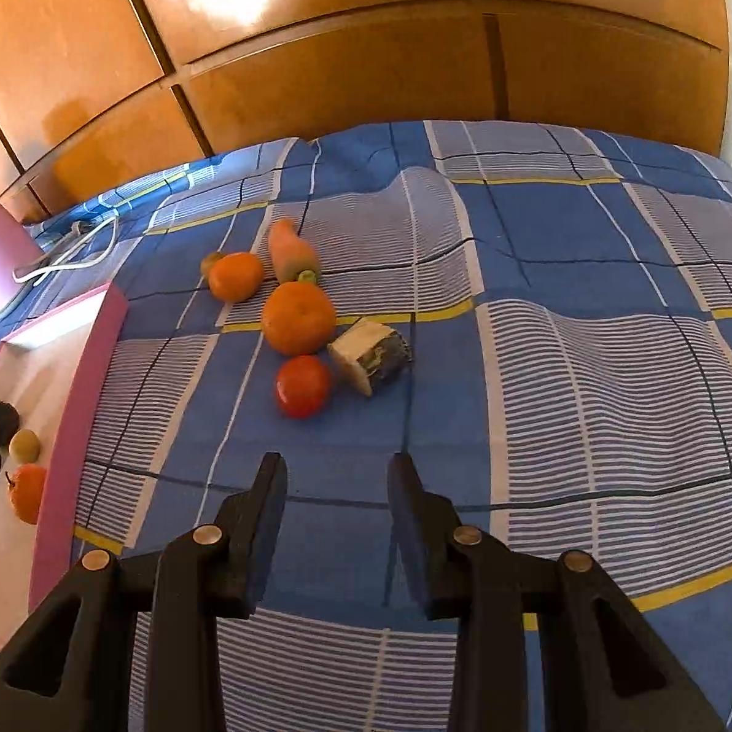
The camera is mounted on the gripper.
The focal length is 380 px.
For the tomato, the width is one inch.
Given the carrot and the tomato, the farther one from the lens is the carrot.
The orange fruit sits six inches from the camera.
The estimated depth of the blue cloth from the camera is six inches.
